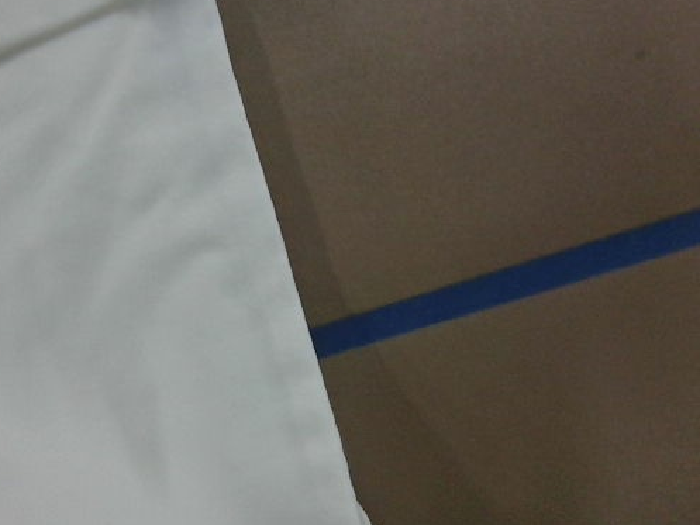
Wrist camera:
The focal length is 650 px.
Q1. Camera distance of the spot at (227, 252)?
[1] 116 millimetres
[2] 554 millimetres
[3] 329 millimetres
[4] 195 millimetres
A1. [4]

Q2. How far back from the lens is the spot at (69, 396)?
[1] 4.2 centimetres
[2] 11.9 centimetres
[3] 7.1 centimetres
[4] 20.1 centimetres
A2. [4]

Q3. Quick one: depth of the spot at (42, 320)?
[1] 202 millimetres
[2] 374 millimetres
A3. [1]

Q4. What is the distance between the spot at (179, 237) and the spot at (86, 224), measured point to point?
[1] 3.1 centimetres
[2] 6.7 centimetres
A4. [1]

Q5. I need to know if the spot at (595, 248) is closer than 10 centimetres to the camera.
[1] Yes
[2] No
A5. [2]

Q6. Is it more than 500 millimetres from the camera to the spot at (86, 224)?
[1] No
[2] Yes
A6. [1]

